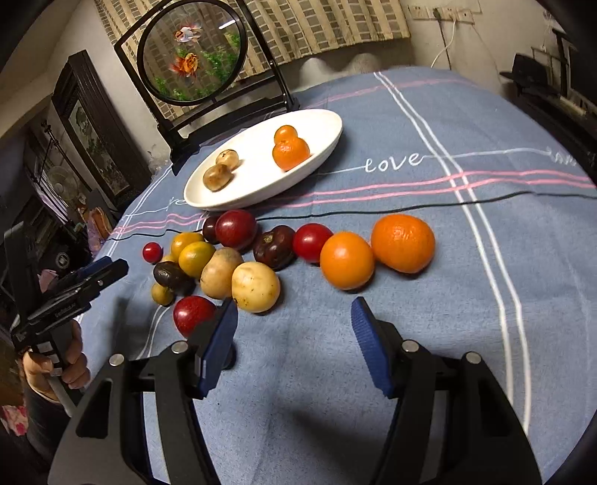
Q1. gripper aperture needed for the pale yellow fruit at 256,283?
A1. 35 millimeters

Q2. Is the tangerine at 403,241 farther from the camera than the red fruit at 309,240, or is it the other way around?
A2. I think the red fruit.

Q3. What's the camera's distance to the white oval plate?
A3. It's 305 millimeters away.

